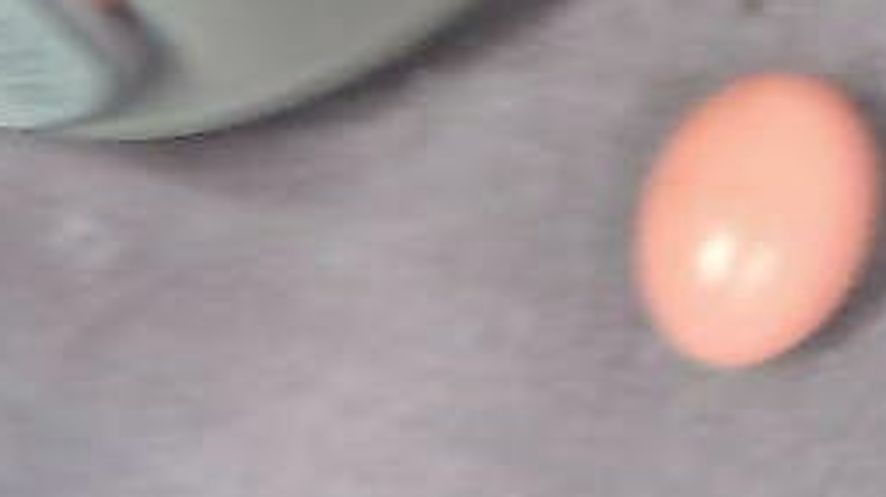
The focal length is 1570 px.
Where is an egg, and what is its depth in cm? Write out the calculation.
Location: (761, 197)
Edge pixels: (689, 353), (825, 81)
Span in pixels = √((825 − 689)² + (353 − 81)²) = 304 px
Physical span ≈ 5.8 cm
Depth = focal length × physical span ÷ span in pixels = 1570 × 5.8 ÷ 304 = 30.0 cm
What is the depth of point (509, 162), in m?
0.358
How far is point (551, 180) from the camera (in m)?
0.353
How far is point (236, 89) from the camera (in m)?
0.340
